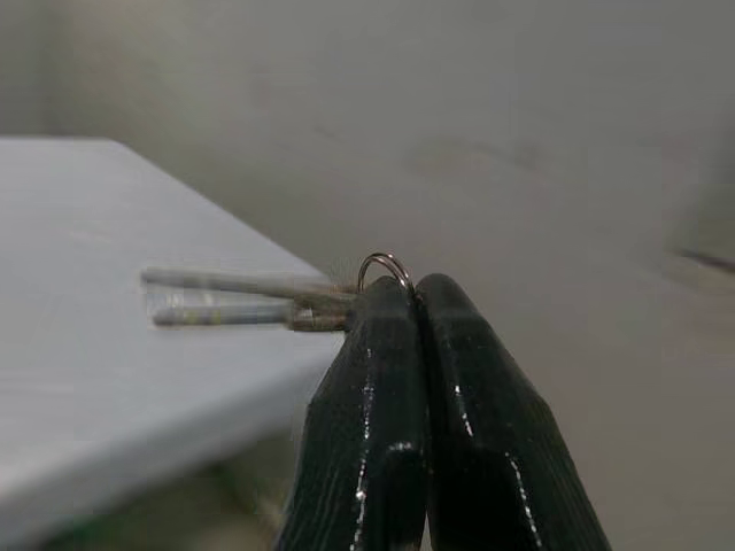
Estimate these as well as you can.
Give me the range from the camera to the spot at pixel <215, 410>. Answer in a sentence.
In this image, the depth of the spot at pixel <215, 410> is roughly 29.8 centimeters.
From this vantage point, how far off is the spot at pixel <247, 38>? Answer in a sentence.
The spot at pixel <247, 38> lies at roughly 79.6 centimeters from the camera.
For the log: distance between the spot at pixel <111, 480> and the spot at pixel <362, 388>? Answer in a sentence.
The estimated distance from the spot at pixel <362, 388> to the spot at pixel <111, 480> is 26.3 centimeters.
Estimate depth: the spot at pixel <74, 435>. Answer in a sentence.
Relative to the camera, the spot at pixel <74, 435> sits at a depth of 26.5 centimeters.
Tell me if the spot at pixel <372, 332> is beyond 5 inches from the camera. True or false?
false
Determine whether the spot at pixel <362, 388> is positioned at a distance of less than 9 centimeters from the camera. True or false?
true
